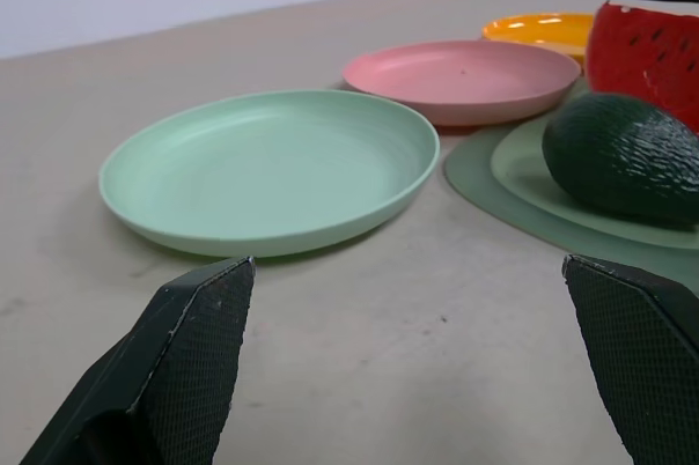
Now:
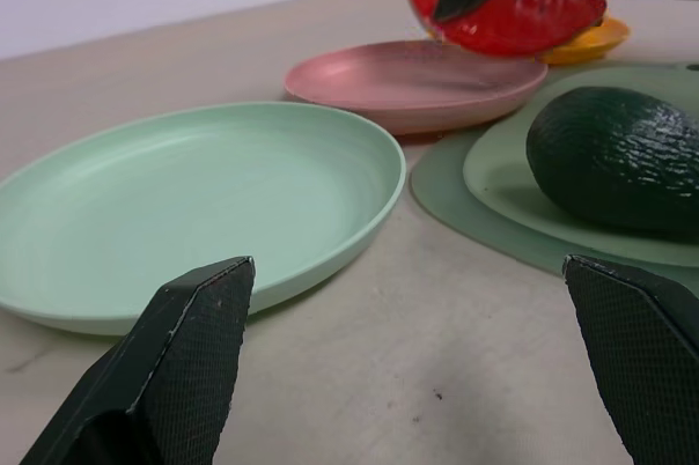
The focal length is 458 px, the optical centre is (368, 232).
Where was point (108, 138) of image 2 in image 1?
[197, 113]
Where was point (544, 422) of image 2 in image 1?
[520, 342]
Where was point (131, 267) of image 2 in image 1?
[216, 214]
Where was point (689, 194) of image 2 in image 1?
[668, 186]
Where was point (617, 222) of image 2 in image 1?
[610, 207]
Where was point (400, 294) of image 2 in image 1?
[424, 249]
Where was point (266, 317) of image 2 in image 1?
[319, 257]
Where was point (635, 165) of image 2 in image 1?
[625, 159]
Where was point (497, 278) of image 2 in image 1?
[503, 243]
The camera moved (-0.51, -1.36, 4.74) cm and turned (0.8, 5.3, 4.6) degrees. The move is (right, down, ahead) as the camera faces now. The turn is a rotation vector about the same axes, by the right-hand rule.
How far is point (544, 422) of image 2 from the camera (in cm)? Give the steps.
In image 1: (520, 342)
Lens distortion: small
With the camera's turn undone = (520, 342) rotated by (-0.8, -5.3, -4.6) degrees = (483, 335)
Disparity in y = 335 - 422 = -87 px
Pixels from centre = 335 - 232 = 103 px
Depth = (focal length · move down - pixels from centre · move ahead) / disparity = (458 · (-1.36) - 103 · 4.74) / (-87) = (-622.88 - 488.22) / (-87) = -1111.1 / (-87) = 12.8 cm
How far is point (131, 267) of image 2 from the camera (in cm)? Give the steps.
In image 1: (216, 214)
Lens distortion: small
With the camera's turn undone = (216, 214) rotated by (-0.8, -5.3, -4.6) degrees = (167, 234)
Disparity in x = 167 - 131 = 36 px
Pixels from centre = 167 - 368 = -201 px
Depth = (focal length · move right - pixels from centre · move ahead) / disparity = (458 · (-0.51) - (-201) · 4.74) / 36 = (-233.58 - (-952.74)) / 36 = 719.16 / 36 = 20.0 cm
